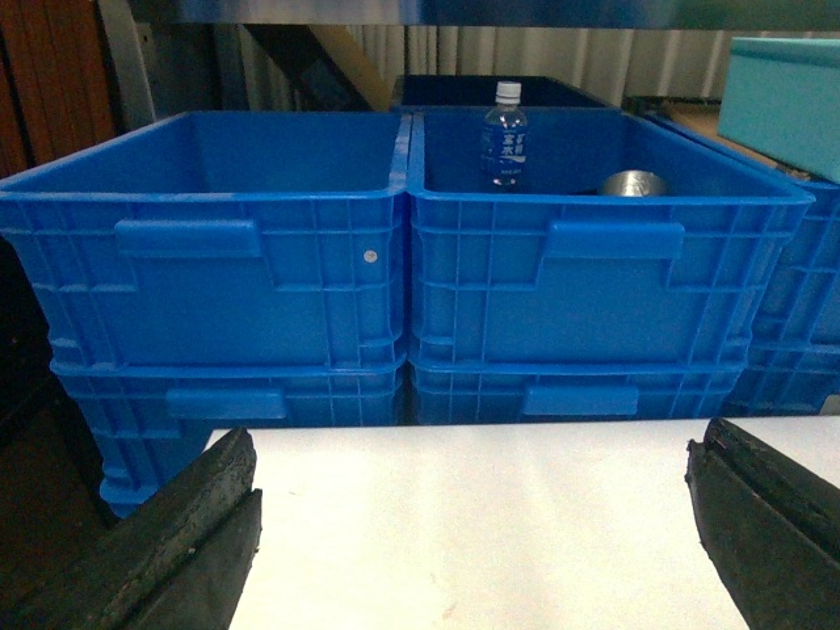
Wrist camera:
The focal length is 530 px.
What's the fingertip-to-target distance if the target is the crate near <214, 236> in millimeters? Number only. 346
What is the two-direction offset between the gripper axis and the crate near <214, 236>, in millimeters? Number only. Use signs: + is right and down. (-167, 70)
